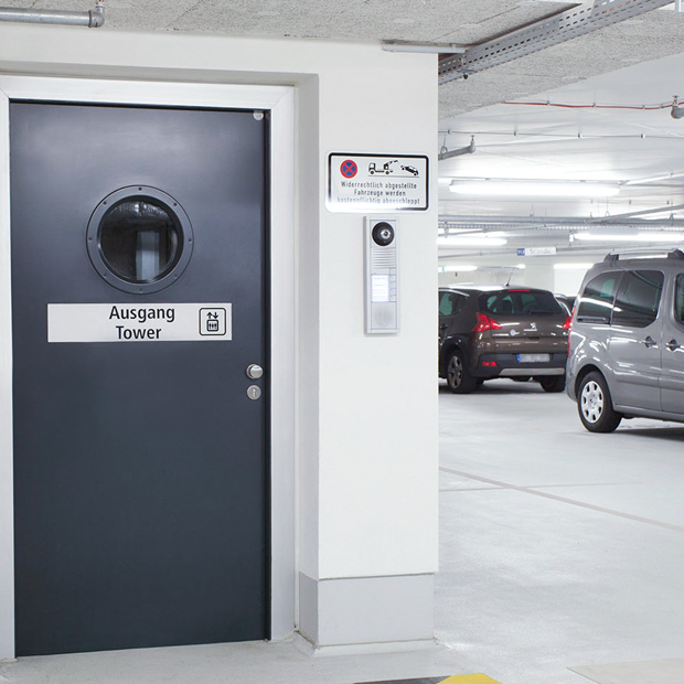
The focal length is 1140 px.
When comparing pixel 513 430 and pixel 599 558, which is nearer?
pixel 599 558

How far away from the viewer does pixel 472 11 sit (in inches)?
151

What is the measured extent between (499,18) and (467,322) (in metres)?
11.3

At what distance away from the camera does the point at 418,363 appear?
4.26 metres

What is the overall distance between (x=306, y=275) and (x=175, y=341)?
1.78 feet

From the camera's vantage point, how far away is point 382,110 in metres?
4.18

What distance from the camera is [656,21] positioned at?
3.79m

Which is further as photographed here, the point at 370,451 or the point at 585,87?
the point at 585,87

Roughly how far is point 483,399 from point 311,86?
11.1 metres

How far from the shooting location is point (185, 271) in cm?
425

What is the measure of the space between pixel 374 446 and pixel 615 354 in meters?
7.05

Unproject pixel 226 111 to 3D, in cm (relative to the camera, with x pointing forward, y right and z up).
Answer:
(430, -43, 87)

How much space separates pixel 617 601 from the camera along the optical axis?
4.86 metres

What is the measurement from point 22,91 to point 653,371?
749 cm

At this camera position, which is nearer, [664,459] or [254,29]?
[254,29]

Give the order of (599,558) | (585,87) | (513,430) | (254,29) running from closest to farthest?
(254,29) < (599,558) < (585,87) < (513,430)

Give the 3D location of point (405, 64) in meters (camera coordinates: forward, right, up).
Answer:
(4.20, 0.23, 1.02)

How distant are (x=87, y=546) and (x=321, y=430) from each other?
0.96 m

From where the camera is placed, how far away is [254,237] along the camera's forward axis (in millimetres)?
4333

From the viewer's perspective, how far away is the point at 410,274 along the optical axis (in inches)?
167

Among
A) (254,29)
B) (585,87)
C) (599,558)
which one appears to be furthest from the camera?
(585,87)

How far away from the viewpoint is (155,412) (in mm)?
4249

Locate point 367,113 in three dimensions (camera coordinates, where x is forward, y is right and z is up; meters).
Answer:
(4.17, 0.10, 0.84)
